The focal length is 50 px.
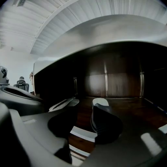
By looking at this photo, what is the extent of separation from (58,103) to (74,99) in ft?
0.513

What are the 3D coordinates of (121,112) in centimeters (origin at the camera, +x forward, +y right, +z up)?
(20.4, 20.5, -15.5)

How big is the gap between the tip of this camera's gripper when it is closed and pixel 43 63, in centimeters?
17.5

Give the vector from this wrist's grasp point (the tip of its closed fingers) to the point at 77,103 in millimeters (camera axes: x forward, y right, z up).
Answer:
(262, -40, -109)

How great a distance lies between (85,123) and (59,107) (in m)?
0.170

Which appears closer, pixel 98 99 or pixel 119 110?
pixel 119 110

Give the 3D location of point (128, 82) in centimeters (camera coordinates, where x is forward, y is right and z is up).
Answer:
(35.5, 41.2, 0.9)

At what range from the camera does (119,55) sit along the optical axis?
0.083 meters

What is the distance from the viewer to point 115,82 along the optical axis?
0.409 metres

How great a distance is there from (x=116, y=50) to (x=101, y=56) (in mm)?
36

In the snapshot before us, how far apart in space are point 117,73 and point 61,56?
1.554 ft

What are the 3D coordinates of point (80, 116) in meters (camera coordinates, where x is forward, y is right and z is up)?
(0.225, -0.015, -0.167)

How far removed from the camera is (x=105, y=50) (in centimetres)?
7.3

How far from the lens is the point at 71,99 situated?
403mm

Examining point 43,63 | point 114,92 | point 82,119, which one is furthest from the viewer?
point 114,92

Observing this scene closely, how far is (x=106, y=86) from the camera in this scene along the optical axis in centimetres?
44.9

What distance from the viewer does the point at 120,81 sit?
38.7 cm

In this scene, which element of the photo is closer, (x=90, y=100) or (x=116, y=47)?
(x=116, y=47)

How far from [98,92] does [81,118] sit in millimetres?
331

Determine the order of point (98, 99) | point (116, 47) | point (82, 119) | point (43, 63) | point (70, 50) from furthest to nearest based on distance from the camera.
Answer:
point (98, 99), point (82, 119), point (43, 63), point (70, 50), point (116, 47)

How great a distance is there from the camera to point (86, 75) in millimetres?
532

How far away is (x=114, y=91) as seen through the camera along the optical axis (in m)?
0.415

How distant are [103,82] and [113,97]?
17.1 cm

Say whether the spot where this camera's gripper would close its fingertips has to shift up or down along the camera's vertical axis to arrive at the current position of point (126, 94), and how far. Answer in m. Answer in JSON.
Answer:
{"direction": "down", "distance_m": 0.054}

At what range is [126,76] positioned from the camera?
35.9 cm

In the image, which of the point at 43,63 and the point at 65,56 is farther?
the point at 43,63

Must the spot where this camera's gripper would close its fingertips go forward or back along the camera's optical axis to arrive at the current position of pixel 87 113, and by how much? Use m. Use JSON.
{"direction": "forward", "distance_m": 0.140}
